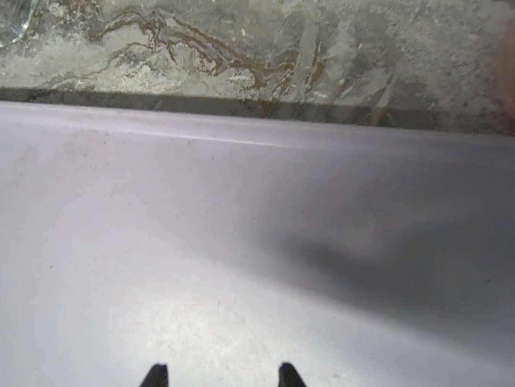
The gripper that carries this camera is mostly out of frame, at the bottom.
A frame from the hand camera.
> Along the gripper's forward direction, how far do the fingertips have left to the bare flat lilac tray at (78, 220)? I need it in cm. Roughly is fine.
9cm
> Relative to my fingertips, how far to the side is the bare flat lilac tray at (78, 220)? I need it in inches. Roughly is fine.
left: 3in
